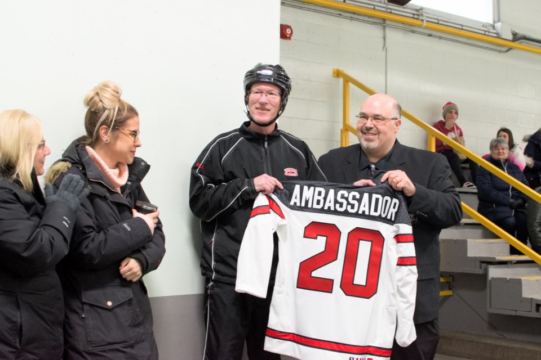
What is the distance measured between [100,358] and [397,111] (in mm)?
1600

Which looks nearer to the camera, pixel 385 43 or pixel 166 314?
pixel 166 314

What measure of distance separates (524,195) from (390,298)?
3582 mm

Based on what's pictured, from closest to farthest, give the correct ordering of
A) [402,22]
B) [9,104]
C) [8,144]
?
[8,144]
[9,104]
[402,22]

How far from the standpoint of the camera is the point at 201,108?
8.82 ft

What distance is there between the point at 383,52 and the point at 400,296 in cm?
484

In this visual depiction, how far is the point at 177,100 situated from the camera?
103 inches

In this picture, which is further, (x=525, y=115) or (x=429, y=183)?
(x=525, y=115)

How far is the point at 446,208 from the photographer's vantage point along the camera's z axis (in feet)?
7.52

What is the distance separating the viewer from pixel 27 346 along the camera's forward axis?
1.64m

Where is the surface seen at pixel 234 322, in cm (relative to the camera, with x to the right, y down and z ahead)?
(-16, 62, 231)

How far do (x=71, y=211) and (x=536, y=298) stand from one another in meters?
3.73

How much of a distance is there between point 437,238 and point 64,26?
1.91 m

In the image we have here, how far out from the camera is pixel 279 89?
2.44 metres

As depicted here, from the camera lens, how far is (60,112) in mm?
2285

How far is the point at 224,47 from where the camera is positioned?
109 inches

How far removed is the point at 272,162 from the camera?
246 cm

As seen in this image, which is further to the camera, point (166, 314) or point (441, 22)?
point (441, 22)

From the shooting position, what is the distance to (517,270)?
4656mm

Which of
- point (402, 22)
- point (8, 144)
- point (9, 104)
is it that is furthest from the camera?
point (402, 22)

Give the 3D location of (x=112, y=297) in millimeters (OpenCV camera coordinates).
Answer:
(-557, 417, 1872)

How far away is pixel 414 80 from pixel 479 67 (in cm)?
118

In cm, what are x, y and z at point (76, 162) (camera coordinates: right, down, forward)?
(-70, -6, 192)
